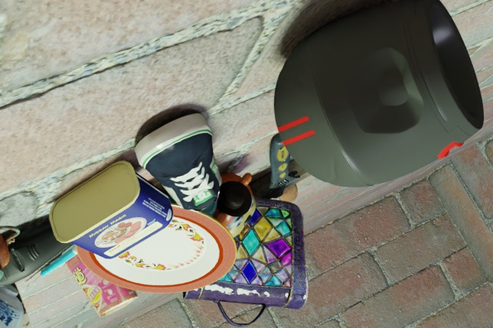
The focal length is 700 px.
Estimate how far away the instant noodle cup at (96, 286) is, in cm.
112.8
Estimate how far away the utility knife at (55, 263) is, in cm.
109.6
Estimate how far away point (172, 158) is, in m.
0.76
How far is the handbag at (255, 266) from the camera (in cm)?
124.3
